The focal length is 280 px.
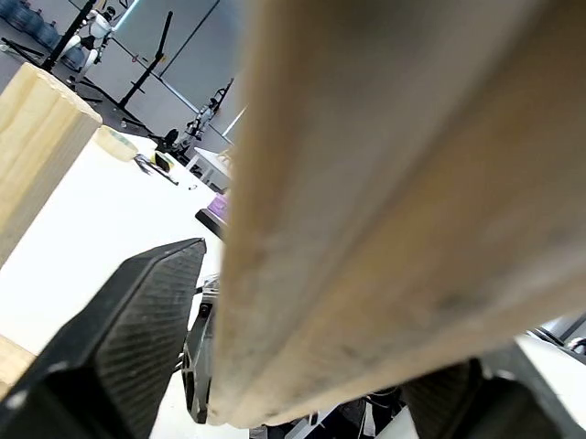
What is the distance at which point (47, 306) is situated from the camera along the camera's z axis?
0.31m

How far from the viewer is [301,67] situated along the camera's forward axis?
0.04 metres

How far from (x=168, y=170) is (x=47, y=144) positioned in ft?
3.55

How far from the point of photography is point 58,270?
0.37 metres

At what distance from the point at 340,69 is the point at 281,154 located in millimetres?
14

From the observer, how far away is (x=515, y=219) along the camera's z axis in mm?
34

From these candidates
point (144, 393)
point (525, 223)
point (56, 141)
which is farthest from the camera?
point (56, 141)

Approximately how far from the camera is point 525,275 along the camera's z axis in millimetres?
37

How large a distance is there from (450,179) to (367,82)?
16mm

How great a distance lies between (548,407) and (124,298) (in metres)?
0.08

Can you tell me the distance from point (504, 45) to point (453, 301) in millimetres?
34

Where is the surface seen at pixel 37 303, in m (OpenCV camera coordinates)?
(-0.287, 0.078, 0.309)

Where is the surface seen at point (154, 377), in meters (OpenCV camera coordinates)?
(-0.033, 0.034, 0.066)

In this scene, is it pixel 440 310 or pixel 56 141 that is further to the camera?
pixel 56 141

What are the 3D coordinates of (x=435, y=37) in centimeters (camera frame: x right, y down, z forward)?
(1.7, -2.4, 3.4)

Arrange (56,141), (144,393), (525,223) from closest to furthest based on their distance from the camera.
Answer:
1. (525,223)
2. (144,393)
3. (56,141)

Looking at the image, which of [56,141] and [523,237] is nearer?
[523,237]

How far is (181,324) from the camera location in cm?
8.1

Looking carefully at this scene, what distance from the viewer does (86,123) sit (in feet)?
0.45

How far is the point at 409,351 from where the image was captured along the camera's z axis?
6.0 cm

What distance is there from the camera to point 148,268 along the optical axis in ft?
0.22

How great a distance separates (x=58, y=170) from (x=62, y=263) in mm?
315
